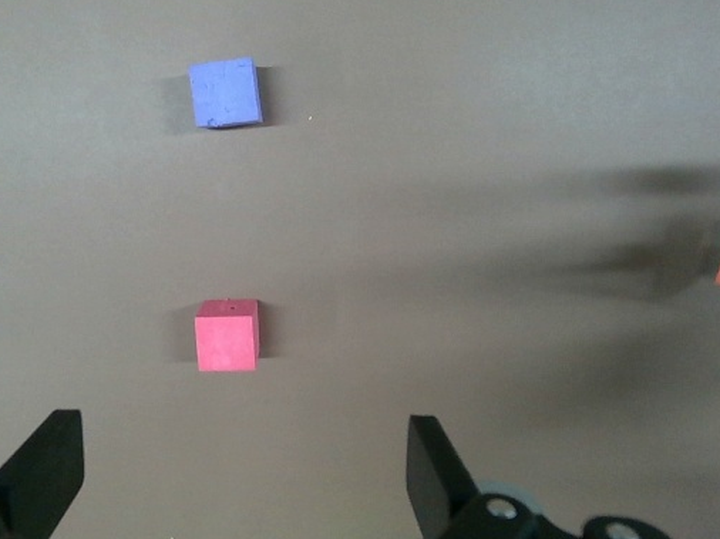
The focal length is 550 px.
Q1. Does the pink cube near x=226, y=330 sit on the left-hand side of the gripper in this picture? Return a boolean.
A1. True

Q2. Suppose you drive the end effector forward by 200 millimeters. Would you still come up short of the purple-blue cube near x=224, y=86? Return a boolean.
A2. True

Q3. Gripper needs to face the purple-blue cube near x=224, y=86. What's the shift across and up/down? No need to be exact.
A3. 44 millimeters left, 174 millimeters up.

Q4. Measured only along the gripper's pointing direction, how far away from the fingertips is the pink cube near x=226, y=330? No need to be exact.
A4. ~397 millimeters.

